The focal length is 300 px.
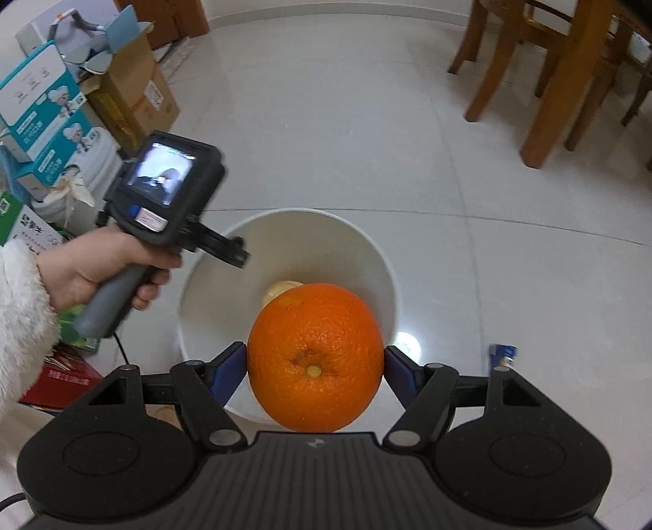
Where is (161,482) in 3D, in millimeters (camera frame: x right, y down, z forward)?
(-27, 36, 39)

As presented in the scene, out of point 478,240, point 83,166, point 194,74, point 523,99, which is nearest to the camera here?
point 83,166

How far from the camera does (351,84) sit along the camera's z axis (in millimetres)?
853

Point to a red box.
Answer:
[61,379]

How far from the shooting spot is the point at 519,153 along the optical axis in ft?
2.341

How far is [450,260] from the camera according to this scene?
60.5cm

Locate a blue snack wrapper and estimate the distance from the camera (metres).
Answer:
(503, 352), 0.469 metres

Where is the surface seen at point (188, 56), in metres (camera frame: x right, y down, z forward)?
(-0.622, -1.083, 1.086)

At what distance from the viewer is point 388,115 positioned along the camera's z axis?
78.2 cm

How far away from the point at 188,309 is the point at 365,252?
21.7cm

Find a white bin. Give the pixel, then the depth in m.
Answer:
(366, 261), 0.360 m

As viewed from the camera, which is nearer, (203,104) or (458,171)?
(458,171)

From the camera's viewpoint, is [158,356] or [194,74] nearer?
[158,356]

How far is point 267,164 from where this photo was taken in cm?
73.6

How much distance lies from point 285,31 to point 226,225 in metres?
1.130

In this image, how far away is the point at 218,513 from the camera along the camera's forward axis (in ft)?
0.115

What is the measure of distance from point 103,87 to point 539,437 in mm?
951

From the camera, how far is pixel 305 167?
2.369 ft

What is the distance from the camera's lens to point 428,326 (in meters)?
0.558

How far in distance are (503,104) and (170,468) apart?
1.248 metres
